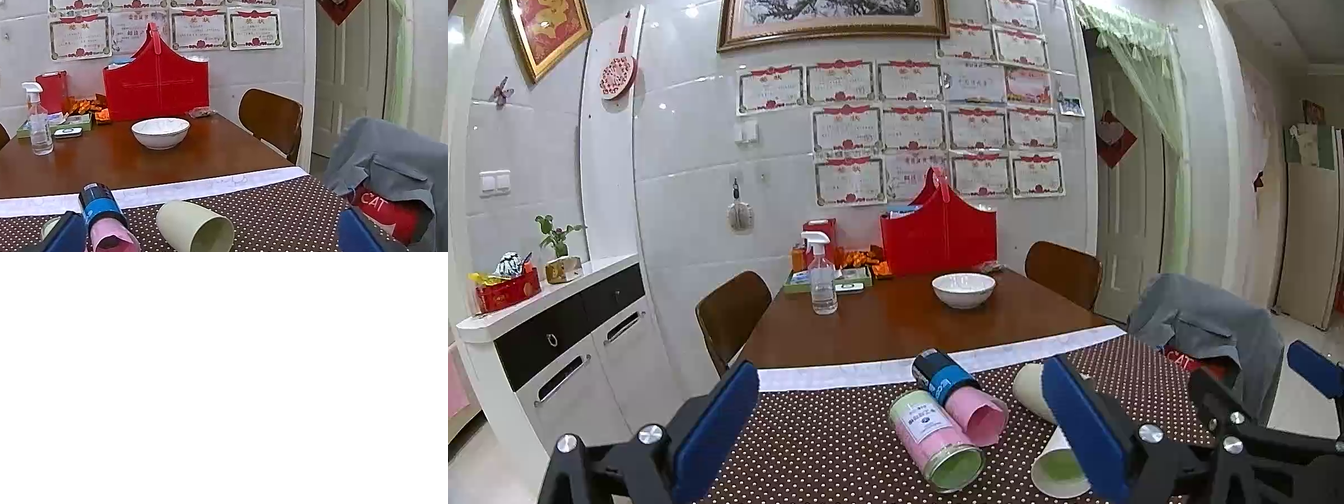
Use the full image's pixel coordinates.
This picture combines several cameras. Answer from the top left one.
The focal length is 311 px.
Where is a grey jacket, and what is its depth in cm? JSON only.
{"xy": [405, 180], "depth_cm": 64.0}
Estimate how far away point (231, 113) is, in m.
1.522
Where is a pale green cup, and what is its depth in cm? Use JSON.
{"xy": [197, 231], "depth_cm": 37.6}
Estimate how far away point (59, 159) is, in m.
0.793
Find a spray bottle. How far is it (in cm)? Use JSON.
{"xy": [37, 127], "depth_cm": 82.1}
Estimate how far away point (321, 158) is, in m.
2.571
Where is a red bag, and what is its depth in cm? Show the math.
Pixel: (155, 85)
Opposite edges: (102, 75), (207, 67)
Span in pixels = sqrt((207 - 102)^2 + (75 - 67)^2) = 105 px
Physical span: about 41.6 cm
Depth = focal length * physical span / span in pixels = 311 * 41.6 / 105 = 123.2 cm
